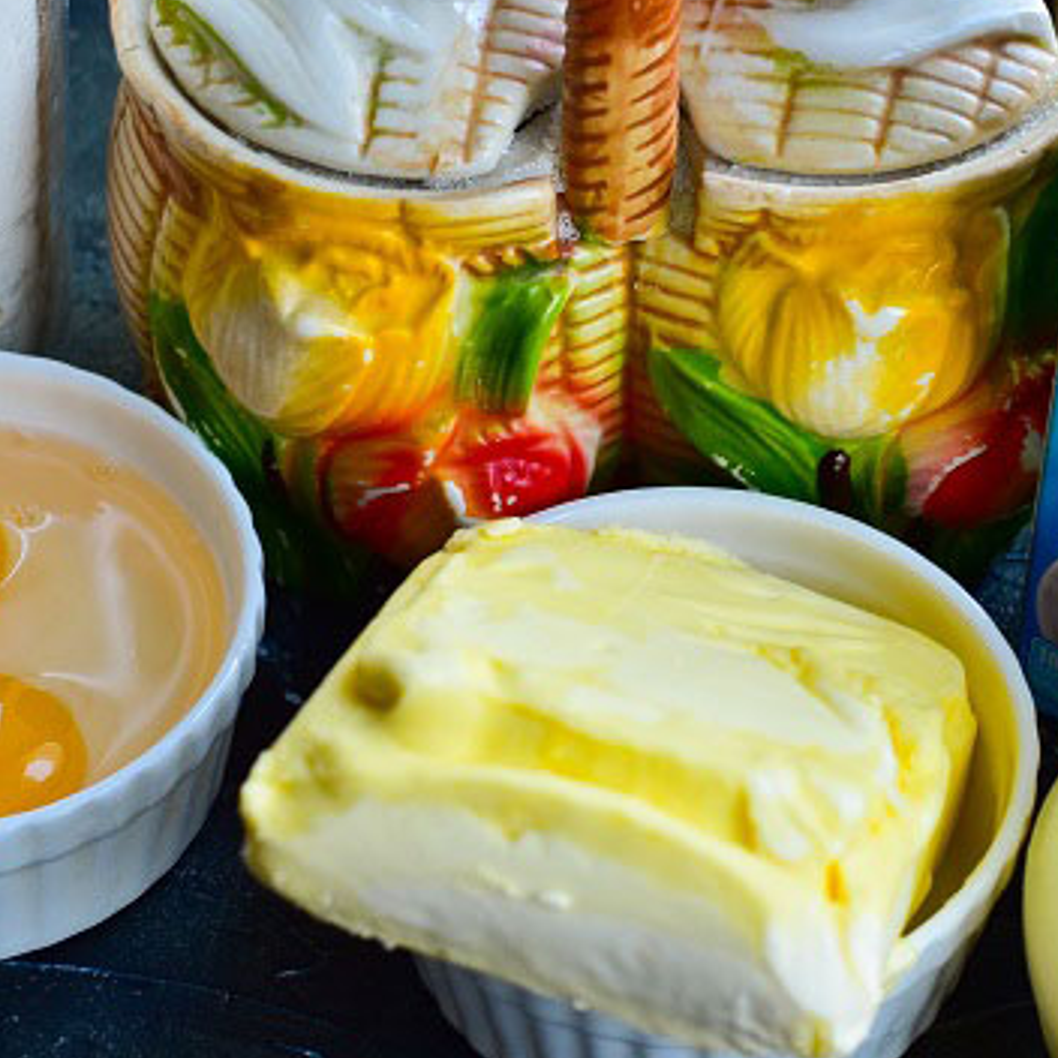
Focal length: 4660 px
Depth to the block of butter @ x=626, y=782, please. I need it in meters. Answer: 0.589 meters
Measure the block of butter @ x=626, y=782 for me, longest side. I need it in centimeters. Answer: 8.7 centimeters
